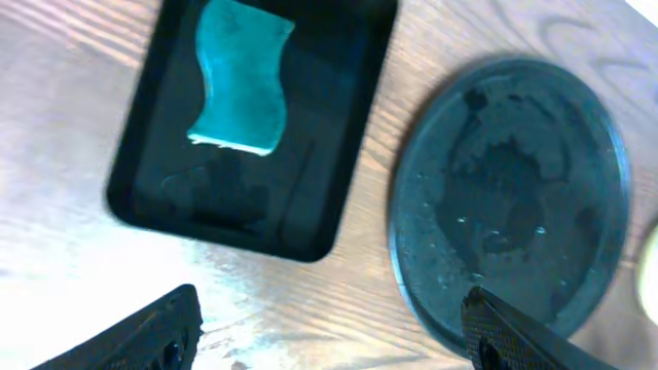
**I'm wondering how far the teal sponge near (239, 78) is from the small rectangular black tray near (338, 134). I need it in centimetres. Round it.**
About 11 centimeters, straight-line.

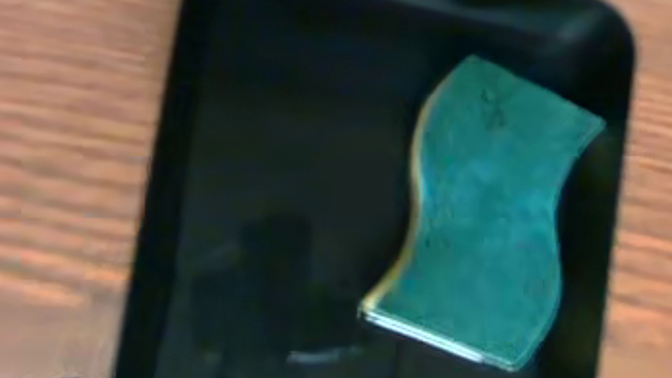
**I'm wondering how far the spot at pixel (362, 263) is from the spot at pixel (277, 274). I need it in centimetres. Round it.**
About 4 centimeters, straight-line.

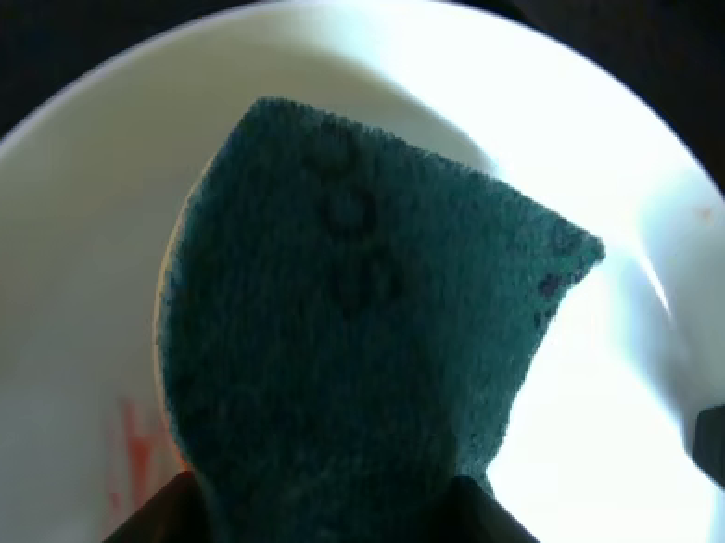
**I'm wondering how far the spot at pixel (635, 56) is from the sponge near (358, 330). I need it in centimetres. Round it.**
About 12 centimeters, straight-line.

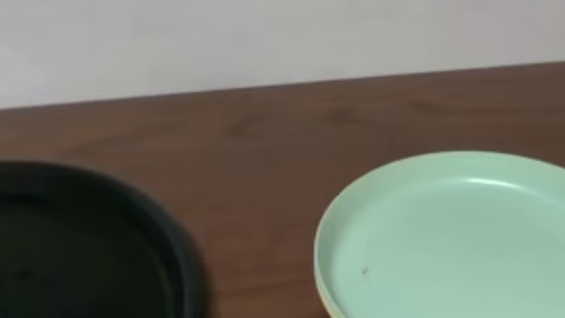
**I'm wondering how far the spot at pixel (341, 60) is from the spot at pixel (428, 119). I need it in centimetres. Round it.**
About 12 centimeters, straight-line.

